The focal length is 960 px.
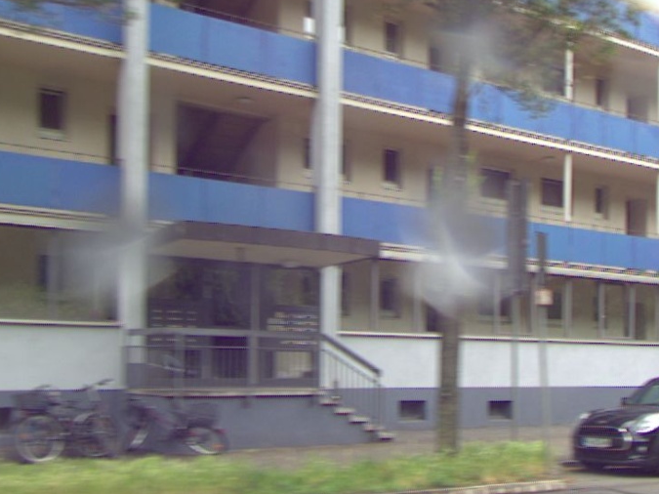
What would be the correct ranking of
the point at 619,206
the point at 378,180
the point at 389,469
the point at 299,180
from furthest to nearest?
the point at 619,206 > the point at 378,180 > the point at 299,180 > the point at 389,469

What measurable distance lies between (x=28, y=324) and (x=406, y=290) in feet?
28.8

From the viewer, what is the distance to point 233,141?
64.4 ft

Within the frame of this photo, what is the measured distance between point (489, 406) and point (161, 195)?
8562mm

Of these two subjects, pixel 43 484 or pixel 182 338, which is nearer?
pixel 43 484

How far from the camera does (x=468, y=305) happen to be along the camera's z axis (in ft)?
71.1

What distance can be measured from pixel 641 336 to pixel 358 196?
29.6ft

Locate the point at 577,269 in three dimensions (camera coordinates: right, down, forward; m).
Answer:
(5.60, 0.52, 22.01)

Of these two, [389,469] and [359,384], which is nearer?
[389,469]

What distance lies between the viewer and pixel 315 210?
17470 millimetres

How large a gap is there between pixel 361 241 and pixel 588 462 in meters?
4.92

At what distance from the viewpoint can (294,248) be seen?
16080mm

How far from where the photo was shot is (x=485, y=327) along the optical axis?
2011 centimetres

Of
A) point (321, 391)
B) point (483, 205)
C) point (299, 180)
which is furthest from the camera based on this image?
point (483, 205)

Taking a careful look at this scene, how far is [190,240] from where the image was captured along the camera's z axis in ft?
48.8

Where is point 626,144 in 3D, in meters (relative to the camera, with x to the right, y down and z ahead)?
(6.98, -2.28, 23.25)

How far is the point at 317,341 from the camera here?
1724 centimetres

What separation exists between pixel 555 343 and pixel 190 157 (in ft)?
29.0

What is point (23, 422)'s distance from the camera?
12448 millimetres

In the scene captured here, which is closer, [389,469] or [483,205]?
[389,469]

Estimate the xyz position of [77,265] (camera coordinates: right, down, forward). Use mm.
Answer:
(-4262, 294, 16181)

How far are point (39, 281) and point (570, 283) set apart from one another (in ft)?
43.7

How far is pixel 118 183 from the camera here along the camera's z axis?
15298mm
